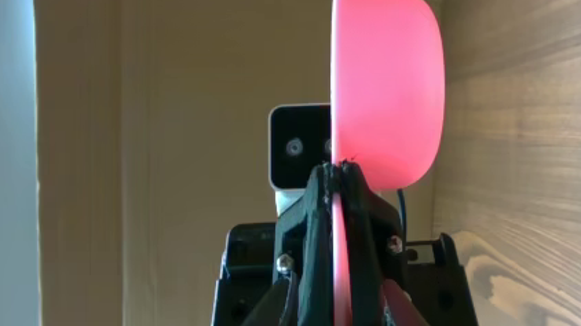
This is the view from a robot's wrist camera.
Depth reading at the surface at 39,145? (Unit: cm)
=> Roughly 81.4 cm from the viewpoint.
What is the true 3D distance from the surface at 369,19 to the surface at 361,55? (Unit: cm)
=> That's roughly 1.2 cm.
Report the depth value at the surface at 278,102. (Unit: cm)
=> Roughly 85.7 cm from the viewpoint.
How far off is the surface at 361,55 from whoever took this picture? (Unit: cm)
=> About 12.5 cm from the camera.
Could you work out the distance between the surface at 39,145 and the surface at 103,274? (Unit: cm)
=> Close to 26.0 cm.
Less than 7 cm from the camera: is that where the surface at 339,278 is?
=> no
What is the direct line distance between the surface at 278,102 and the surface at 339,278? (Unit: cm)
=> They're about 77.0 cm apart.
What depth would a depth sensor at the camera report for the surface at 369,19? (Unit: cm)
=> 12.8 cm from the camera.
